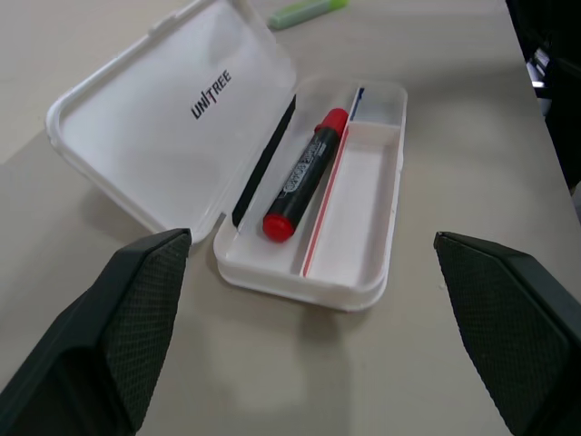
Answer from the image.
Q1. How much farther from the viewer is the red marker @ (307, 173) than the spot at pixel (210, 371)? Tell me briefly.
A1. My estimate is 6.4 centimetres.

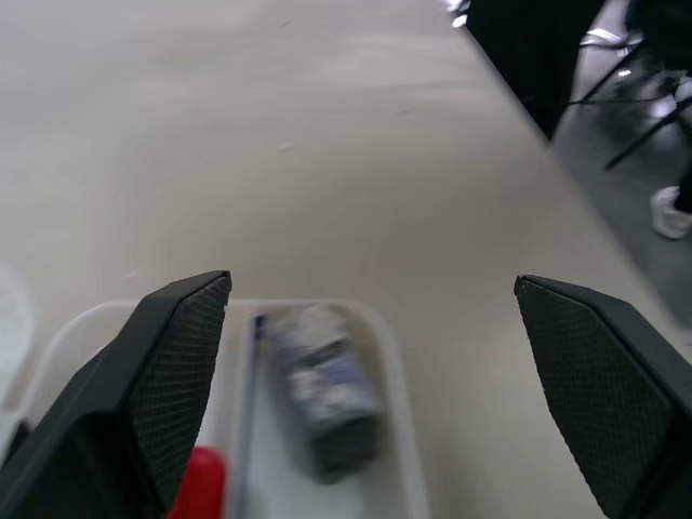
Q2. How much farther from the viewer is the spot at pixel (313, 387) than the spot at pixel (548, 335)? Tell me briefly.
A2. My estimate is 2.9 centimetres.

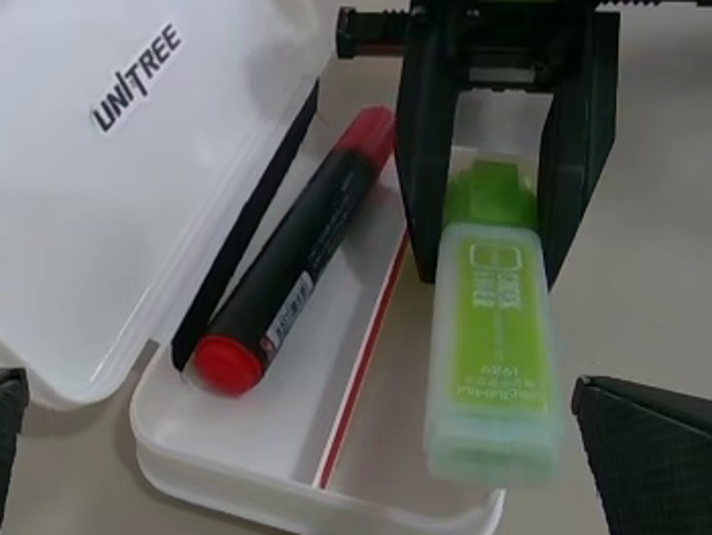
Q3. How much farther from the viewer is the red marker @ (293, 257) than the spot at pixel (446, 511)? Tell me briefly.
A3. My estimate is 4.5 centimetres.

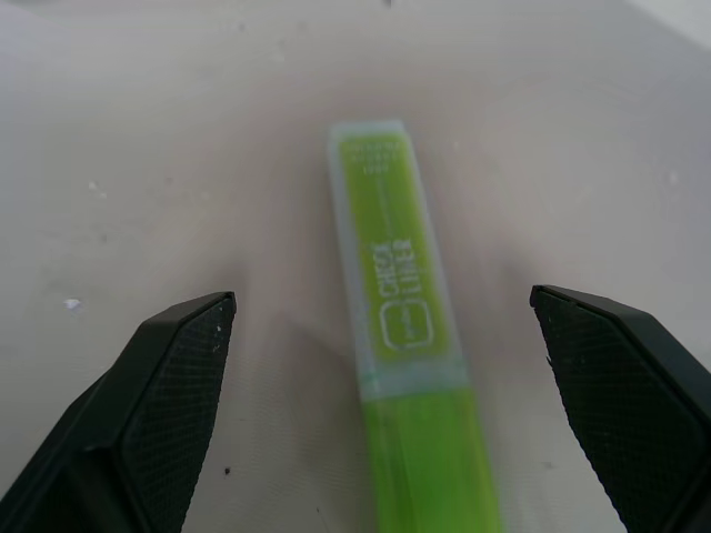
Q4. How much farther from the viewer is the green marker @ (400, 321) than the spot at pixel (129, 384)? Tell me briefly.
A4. My estimate is 4.6 centimetres.

